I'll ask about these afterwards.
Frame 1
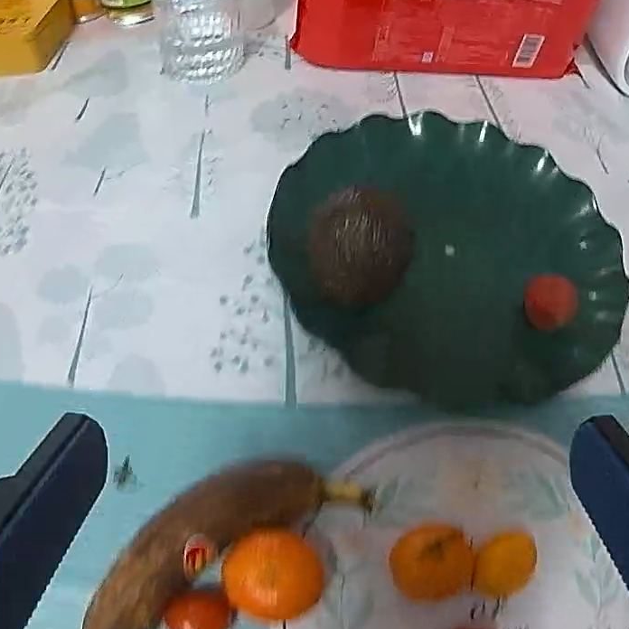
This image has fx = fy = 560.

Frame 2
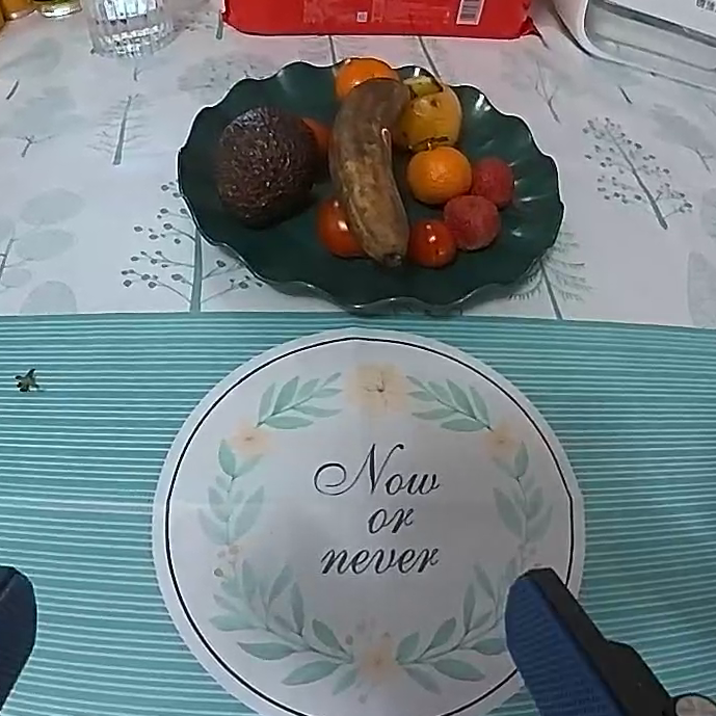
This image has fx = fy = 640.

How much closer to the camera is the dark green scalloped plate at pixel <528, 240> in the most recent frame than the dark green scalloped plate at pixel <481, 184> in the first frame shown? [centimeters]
5.6 centimetres
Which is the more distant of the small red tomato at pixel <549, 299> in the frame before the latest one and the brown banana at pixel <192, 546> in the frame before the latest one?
The small red tomato
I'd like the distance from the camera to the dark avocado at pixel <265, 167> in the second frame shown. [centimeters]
About 33.7 centimetres
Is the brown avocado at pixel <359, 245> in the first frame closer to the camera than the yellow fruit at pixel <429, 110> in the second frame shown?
Yes
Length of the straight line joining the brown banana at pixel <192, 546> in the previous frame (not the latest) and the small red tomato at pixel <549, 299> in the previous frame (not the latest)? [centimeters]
About 24.0 centimetres
